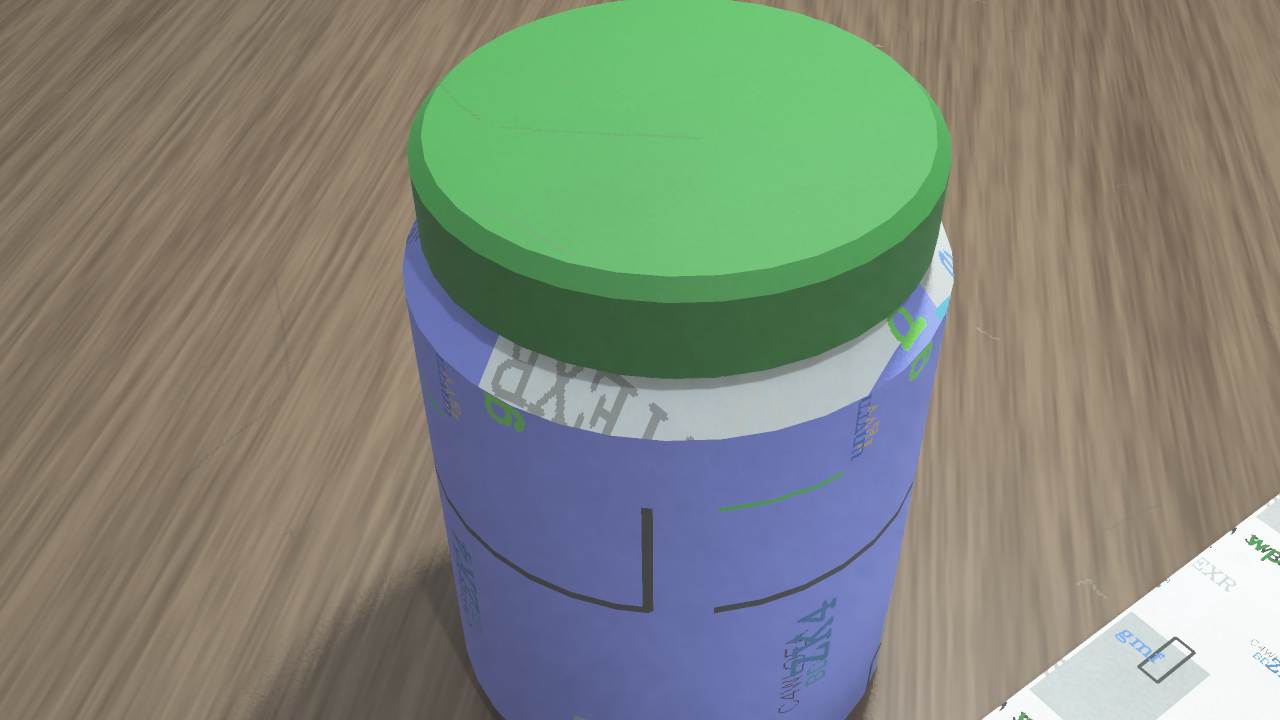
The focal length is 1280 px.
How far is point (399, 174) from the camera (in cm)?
33.5
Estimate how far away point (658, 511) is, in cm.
15.5
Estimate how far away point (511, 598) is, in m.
0.180
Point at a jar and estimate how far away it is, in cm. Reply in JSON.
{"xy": [677, 354], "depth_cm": 14.1}
